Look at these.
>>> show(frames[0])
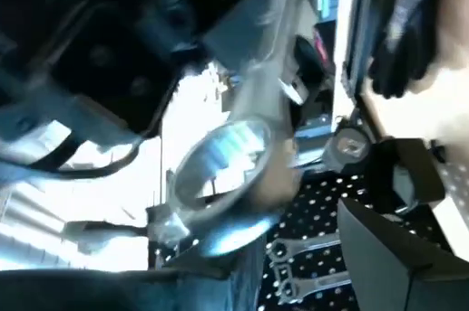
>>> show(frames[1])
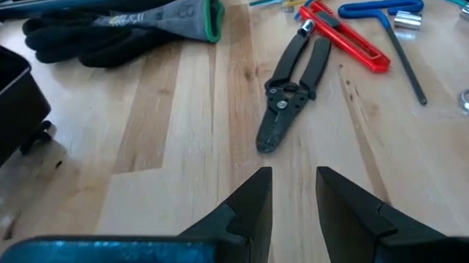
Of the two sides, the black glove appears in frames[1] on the left.
